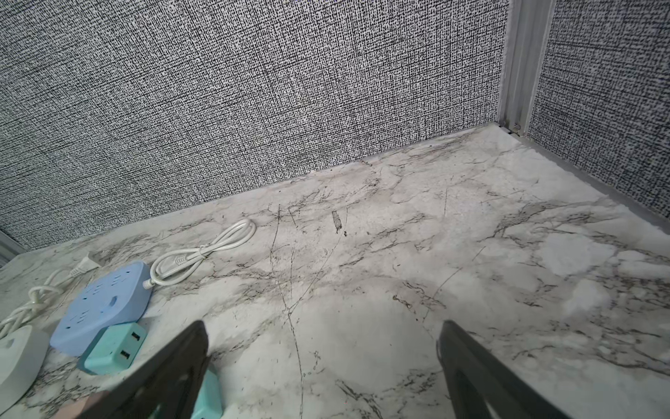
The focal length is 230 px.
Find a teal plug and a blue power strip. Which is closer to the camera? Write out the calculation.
Teal plug: pixel (112, 354), depth ≈ 24.3 cm
Blue power strip: pixel (112, 301), depth ≈ 29.4 cm
Comparison: 24.3 < 29.4
Answer: teal plug
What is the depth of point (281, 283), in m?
0.282
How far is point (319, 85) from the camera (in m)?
0.424
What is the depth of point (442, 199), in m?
0.309
